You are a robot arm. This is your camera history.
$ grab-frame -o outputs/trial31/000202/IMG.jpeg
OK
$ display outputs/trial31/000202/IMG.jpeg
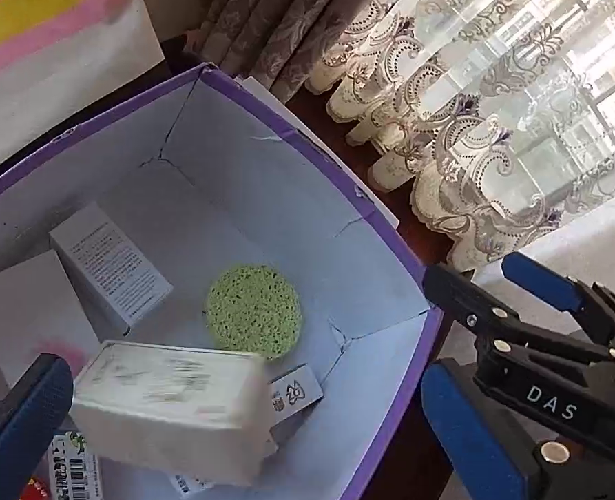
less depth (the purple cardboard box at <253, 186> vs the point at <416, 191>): purple cardboard box at <253, 186>
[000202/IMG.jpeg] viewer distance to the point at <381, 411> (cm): 25.4
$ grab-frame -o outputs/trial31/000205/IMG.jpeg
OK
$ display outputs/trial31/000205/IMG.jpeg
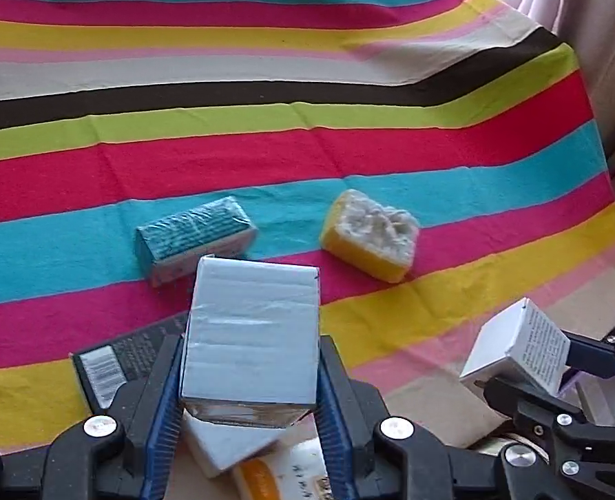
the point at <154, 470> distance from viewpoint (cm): 6.8
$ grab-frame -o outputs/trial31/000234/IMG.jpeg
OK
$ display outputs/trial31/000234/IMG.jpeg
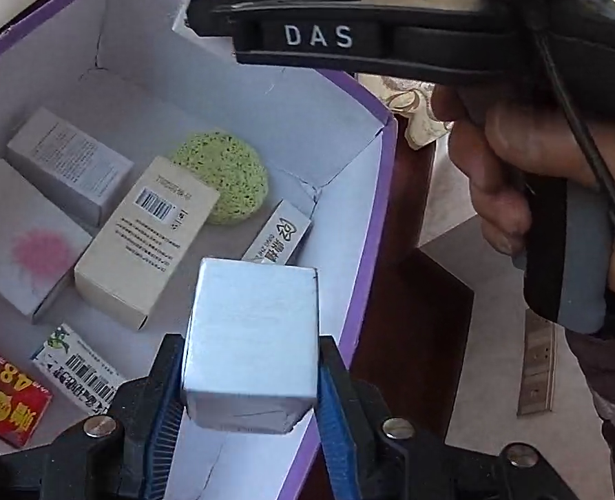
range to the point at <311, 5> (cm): 9.8
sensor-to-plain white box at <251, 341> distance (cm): 10.4
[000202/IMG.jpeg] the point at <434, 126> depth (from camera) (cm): 94.2
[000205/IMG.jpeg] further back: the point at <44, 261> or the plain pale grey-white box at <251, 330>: point at <44, 261>
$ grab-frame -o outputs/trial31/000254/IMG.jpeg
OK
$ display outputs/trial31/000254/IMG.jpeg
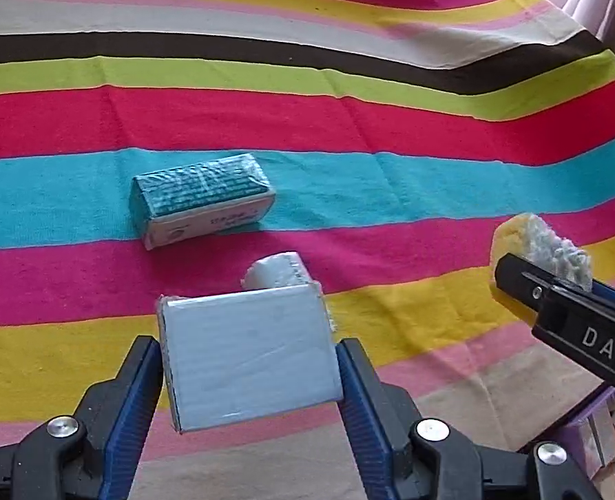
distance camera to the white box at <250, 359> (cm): 10.1
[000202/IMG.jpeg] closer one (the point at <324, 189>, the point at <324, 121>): point at <324, 189>
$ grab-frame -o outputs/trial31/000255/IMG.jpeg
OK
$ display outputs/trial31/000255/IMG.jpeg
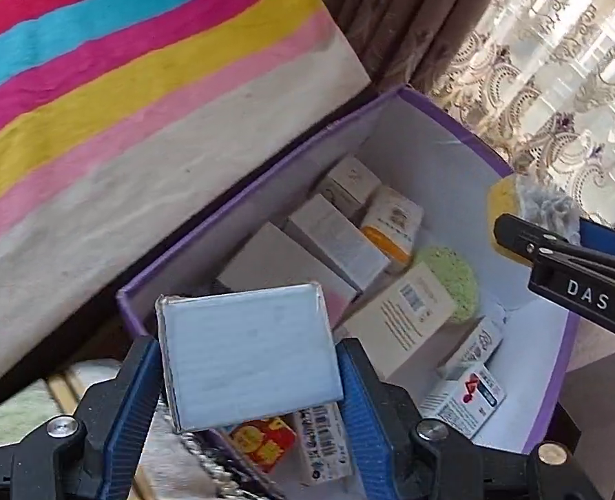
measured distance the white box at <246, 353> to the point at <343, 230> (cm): 24.7
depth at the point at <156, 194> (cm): 22.0
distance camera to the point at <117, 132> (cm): 23.0
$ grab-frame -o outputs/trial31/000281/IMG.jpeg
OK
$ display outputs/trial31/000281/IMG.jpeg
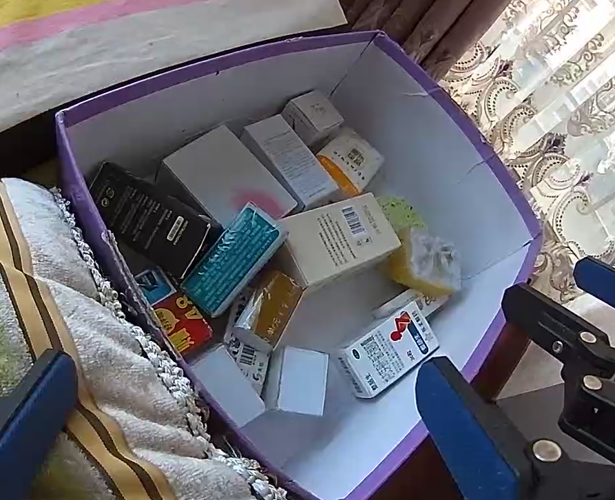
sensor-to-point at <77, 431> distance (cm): 8.5
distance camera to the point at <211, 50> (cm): 24.8
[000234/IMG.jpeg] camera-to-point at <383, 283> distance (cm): 101.2
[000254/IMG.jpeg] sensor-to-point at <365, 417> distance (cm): 8.8
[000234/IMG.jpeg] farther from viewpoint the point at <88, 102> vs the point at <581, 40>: point at <88, 102>
